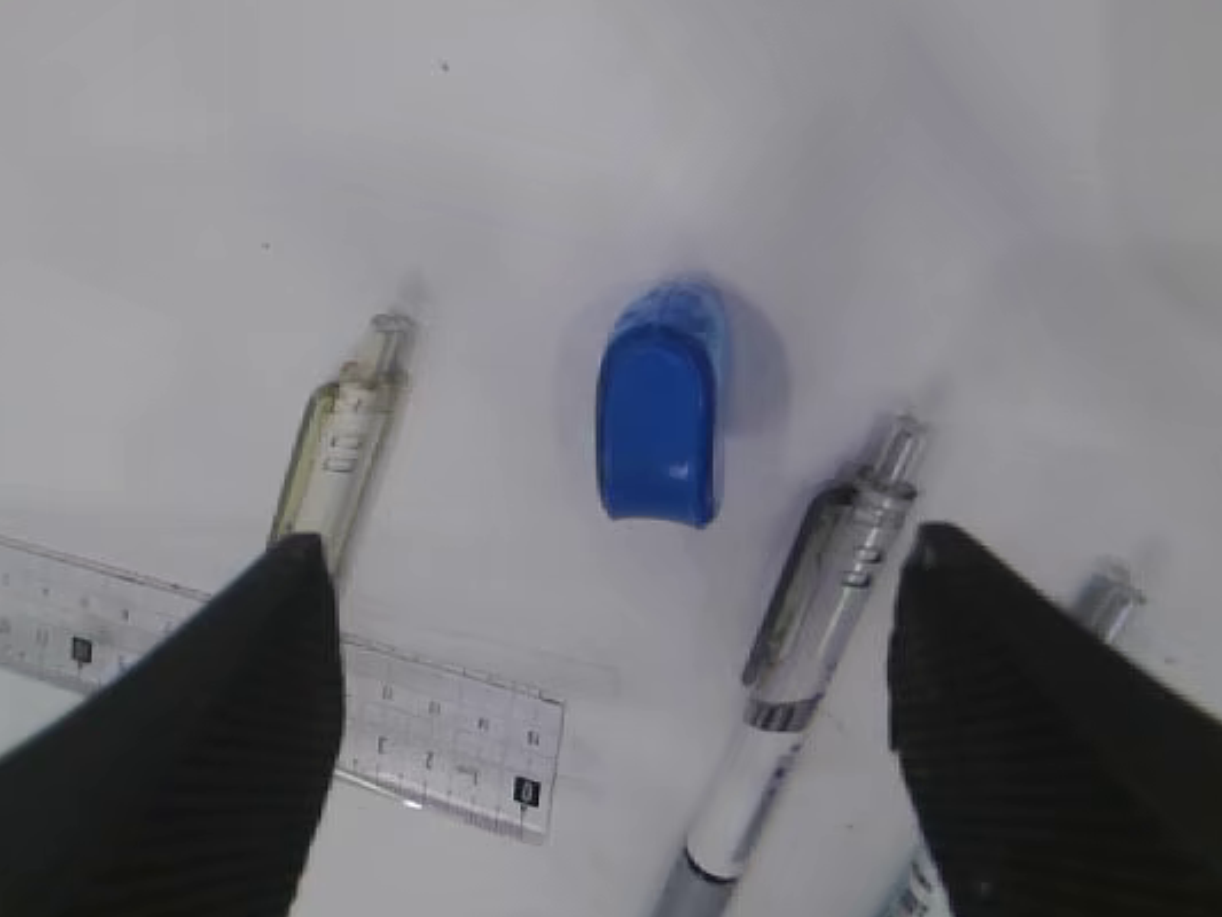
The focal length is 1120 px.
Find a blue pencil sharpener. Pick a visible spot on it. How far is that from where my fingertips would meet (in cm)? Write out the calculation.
Where the fingertips would meet: at (609, 561), depth ≈ 12.1 cm
Blue pencil sharpener: at (663, 370), depth ≈ 17.1 cm
Forward = object depth - fingertip depth = 17.1 - 12.1 = 5.0 cm
Right of the fingertips ≈ 0.8 cm
Down from the fingertips ≈ -1.9 cm
Distance = √(forward² + right² + down²) = √(5.0² + 0.8² + (-1.9)²) = 5.4 cm
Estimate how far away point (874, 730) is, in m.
0.212
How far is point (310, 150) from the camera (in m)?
0.211
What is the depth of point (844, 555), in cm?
19.8
